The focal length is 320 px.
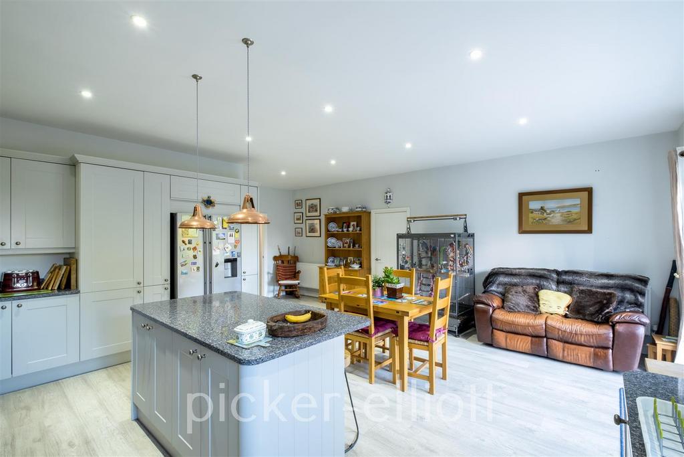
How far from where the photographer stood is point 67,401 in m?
2.85

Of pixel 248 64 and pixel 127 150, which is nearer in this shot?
pixel 248 64

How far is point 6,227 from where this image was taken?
3094 millimetres

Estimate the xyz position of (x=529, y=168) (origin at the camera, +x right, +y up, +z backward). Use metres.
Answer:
(2.75, 0.87, -4.68)

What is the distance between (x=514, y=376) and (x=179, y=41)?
4.08 m

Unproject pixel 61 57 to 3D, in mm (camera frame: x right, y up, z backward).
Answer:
(-1876, 1140, -2139)

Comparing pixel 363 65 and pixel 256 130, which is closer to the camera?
pixel 363 65

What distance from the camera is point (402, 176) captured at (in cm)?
607

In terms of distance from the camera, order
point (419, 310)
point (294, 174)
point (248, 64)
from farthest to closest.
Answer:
1. point (294, 174)
2. point (419, 310)
3. point (248, 64)

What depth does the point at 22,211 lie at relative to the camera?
3.19m

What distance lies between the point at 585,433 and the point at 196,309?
10.0ft

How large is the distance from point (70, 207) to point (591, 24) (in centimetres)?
479

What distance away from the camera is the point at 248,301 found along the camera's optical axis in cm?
283

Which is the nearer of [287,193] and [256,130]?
[256,130]

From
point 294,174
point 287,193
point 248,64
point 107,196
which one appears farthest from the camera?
point 287,193

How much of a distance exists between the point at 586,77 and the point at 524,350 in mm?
2990

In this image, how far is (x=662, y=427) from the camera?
3.32 ft

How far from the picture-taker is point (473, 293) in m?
5.12

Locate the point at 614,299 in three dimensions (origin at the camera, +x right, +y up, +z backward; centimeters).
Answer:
(305, -79, -358)

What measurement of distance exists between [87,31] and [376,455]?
3.19 meters

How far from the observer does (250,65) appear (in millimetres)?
2266

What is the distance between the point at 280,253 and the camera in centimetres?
793

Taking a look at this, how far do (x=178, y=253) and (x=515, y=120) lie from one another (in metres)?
4.13
